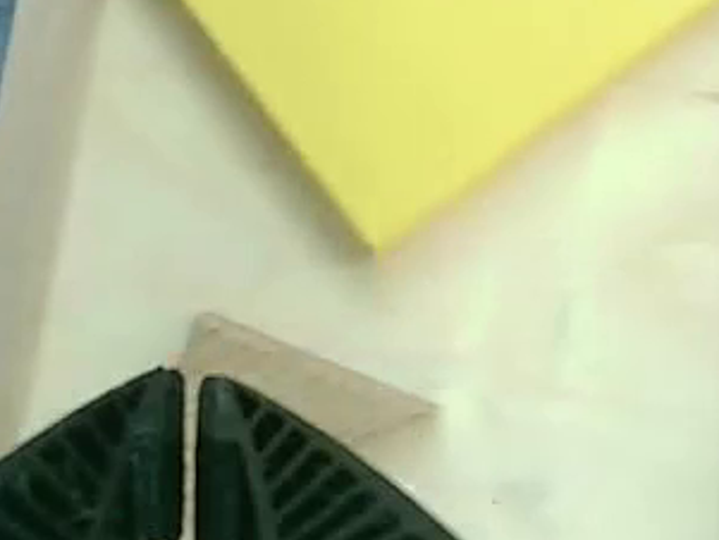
viewer distance to the tray near (17, 223) (meters) = 0.15
larger camera distance the spot at pixel (543, 252) or the spot at pixel (37, 459) = spot at pixel (543, 252)
the spot at pixel (543, 252)–the yellow triangle near (426, 56) distance (meters) = 0.03
distance the spot at pixel (144, 287) to the tray near (17, 223) (meters) = 0.02
the yellow triangle near (426, 56) camera distance (meters) = 0.14
camera depth of the spot at pixel (115, 290) (meters) = 0.16
the spot at pixel (144, 287) z distance from camera (meters) = 0.16
